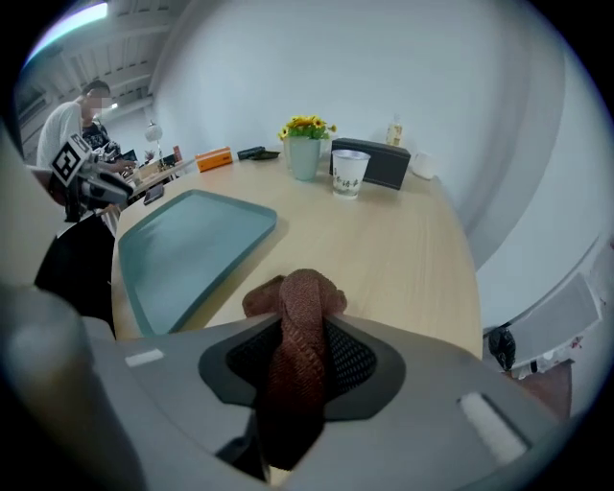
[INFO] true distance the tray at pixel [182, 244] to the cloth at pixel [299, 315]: 23.6 centimeters.
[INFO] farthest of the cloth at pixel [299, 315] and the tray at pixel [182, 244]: The tray.
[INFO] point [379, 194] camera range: 31.4 centimeters.
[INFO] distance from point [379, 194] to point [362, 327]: 32.5 centimeters.
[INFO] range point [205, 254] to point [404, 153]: 45.9 centimeters.
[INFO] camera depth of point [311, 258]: 18.0 centimeters.
